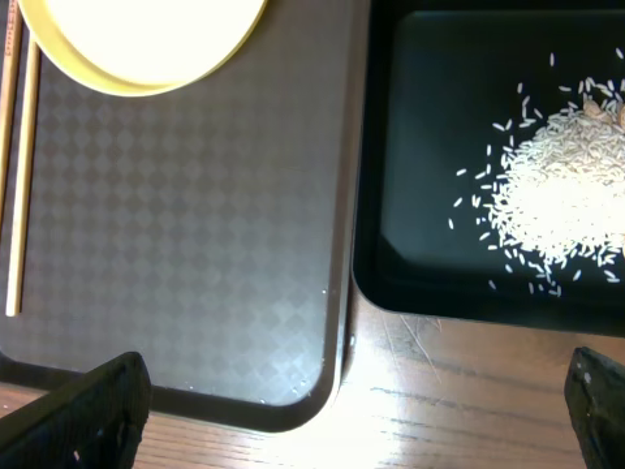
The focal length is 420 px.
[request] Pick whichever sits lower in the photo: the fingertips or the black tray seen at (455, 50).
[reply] The fingertips.
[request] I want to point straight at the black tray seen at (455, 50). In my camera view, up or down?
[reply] Up.
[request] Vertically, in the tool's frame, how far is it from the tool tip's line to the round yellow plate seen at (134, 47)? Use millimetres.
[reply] 67 millimetres up.
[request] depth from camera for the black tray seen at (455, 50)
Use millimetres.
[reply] 253 millimetres.
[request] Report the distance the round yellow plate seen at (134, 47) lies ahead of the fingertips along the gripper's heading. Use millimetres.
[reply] 238 millimetres.
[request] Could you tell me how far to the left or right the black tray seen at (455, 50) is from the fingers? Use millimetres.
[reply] 63 millimetres right.
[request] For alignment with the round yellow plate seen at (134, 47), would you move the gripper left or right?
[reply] Left.
